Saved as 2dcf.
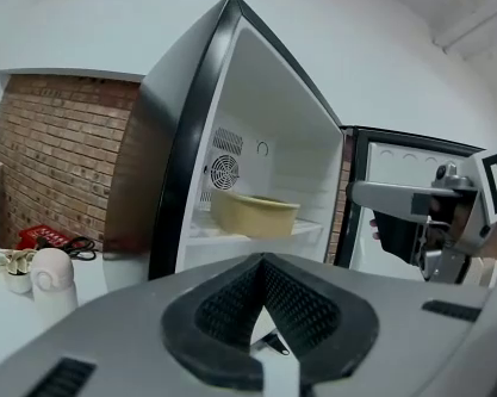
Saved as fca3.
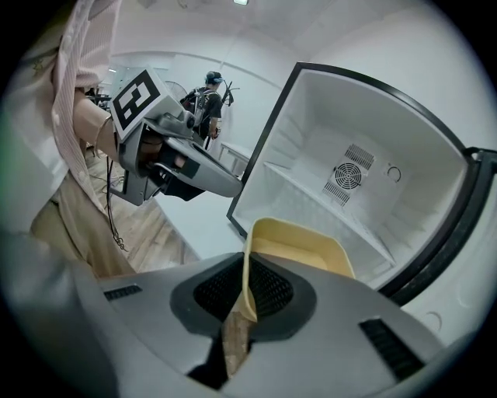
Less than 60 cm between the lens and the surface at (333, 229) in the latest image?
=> Yes.
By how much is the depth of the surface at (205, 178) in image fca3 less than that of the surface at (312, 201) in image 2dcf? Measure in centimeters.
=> 32.5
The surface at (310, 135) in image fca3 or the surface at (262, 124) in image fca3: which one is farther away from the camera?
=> surface at (262, 124) in image fca3
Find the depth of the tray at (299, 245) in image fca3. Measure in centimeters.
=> 16.6
